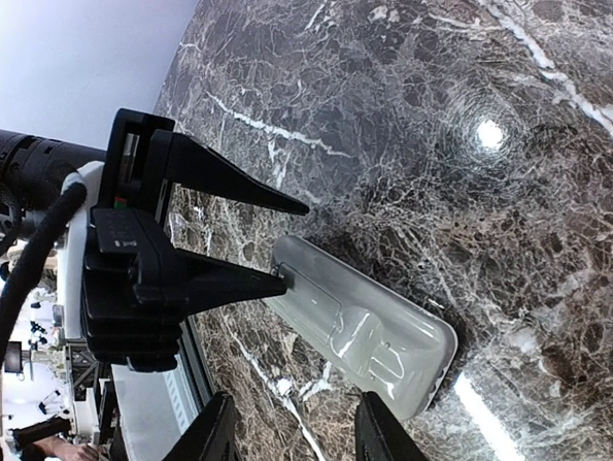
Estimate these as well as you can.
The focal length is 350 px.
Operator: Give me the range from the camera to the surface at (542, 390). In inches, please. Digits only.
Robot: 4.2
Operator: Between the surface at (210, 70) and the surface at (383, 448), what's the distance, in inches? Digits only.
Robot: 17.5
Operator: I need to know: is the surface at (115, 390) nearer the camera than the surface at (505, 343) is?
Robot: No.
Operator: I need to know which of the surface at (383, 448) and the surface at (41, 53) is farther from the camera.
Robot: surface at (41, 53)
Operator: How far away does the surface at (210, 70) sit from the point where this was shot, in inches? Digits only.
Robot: 16.0
